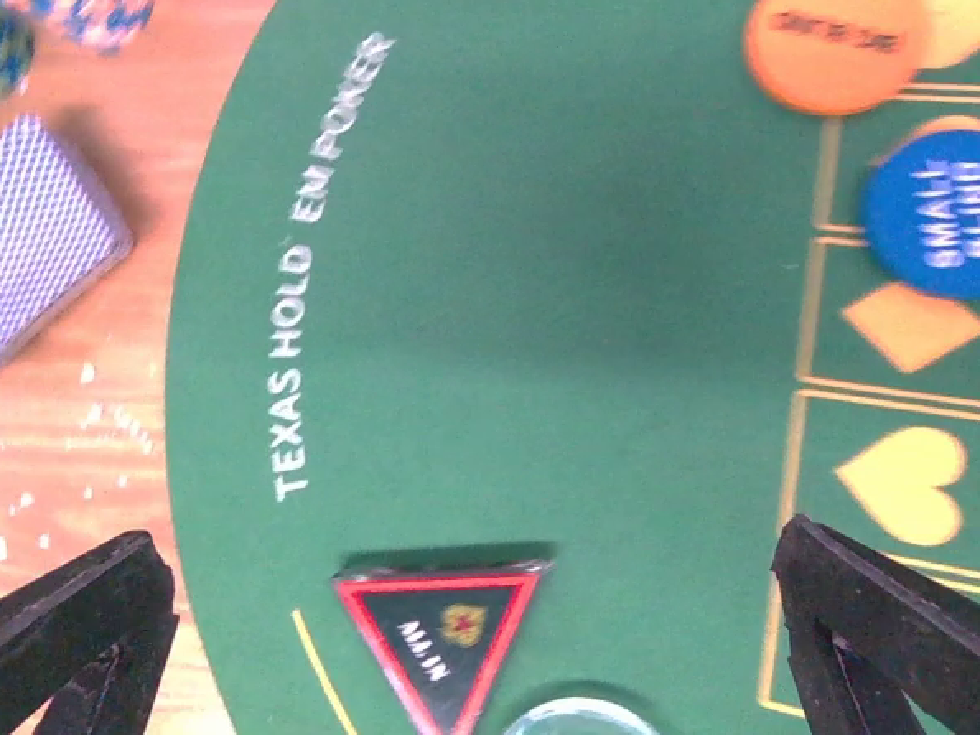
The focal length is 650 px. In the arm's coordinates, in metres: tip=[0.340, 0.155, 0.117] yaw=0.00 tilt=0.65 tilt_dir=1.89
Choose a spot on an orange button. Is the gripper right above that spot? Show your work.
Orange button: pixel (837, 30)
Where the gripper would land: (557, 501)
Offset right in the image ≈ 0.090 m
Offset up in the image ≈ 0.140 m
Image right, in the arm's axes = (cos(yaw), sin(yaw)) = (cos(0.00), sin(0.00)) = (1.000, 0.000)
Image up, in the arm's axes = (-sin(yaw), cos(yaw)) = (0.000, 1.000)
Move = offset right * image right + offset up * image up = 0.090 * (1.000, 0.000) + 0.140 * (0.000, 1.000) = (0.090, 0.140) m
New position = tip + move = (0.340, 0.155) + (0.090, 0.140) = (0.430, 0.295) m
Length of the move = sqrt(0.090^2 + 0.140^2) = 0.166 m
Lined up (within 0.02 m)? 0.166 >= 0.02, so no
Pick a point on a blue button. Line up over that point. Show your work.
Blue button: pixel (928, 198)
Where the gripper would land: (557, 501)
Offset right in the image ≈ 0.108 m
Offset up in the image ≈ 0.085 m
Image right, in the arm's axes = (cos(yaw), sin(yaw)) = (cos(0.00), sin(0.00)) = (1.000, 0.000)
Image up, in the arm's axes = (-sin(yaw), cos(yaw)) = (0.000, 1.000)
Move = offset right * image right + offset up * image up = 0.108 * (1.000, 0.000) + 0.085 * (0.000, 1.000) = (0.108, 0.085) m
New position = tip + move = (0.340, 0.155) + (0.108, 0.085) = (0.448, 0.240) m
Length of the move = sqrt(0.108^2 + 0.085^2) = 0.137 m
Lined up to begin with (within 0.02 m)? 0.137 >= 0.02, so no
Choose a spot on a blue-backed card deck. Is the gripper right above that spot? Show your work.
Blue-backed card deck: pixel (35, 231)
Where the gripper would land: (557, 501)
Offset right in the image ≈ -0.176 m
Offset up in the image ≈ 0.093 m
Image right, in the arm's axes = (cos(yaw), sin(yaw)) = (cos(0.00), sin(0.00)) = (1.000, 0.000)
Image up, in the arm's axes = (-sin(yaw), cos(yaw)) = (0.000, 1.000)
Move = offset right * image right + offset up * image up = -0.176 * (1.000, 0.000) + 0.093 * (0.000, 1.000) = (-0.176, 0.093) m
New position = tip + move = (0.340, 0.155) + (-0.176, 0.093) = (0.164, 0.248) m
Length of the move = sqrt((-0.176)^2 + 0.093^2) = 0.199 m
Lined up (within 0.02 m)? 0.199 >= 0.02, so no
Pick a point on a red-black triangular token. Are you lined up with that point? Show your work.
Red-black triangular token: pixel (438, 632)
Where the gripper would land: (557, 501)
Offset right in the image ≈ -0.034 m
Offset up in the image ≈ -0.037 m
Image right, in the arm's axes = (cos(yaw), sin(yaw)) = (cos(0.00), sin(0.00)) = (1.000, 0.000)
Image up, in the arm's axes = (-sin(yaw), cos(yaw)) = (0.000, 1.000)
Move = offset right * image right + offset up * image up = -0.034 * (1.000, 0.000) + (-0.037) * (0.000, 1.000) = (-0.034, -0.037) m
New position = tip + move = (0.340, 0.155) + (-0.034, -0.037) = (0.306, 0.118) m
Length of the move = sqrt((-0.034)^2 + (-0.037)^2) = 0.050 m
Lined up (within 0.02 m)? 0.050 >= 0.02, so no
